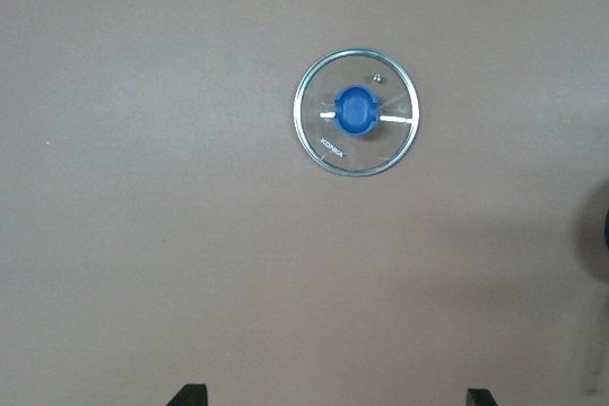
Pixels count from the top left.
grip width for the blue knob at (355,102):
5 cm
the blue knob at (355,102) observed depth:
55 cm
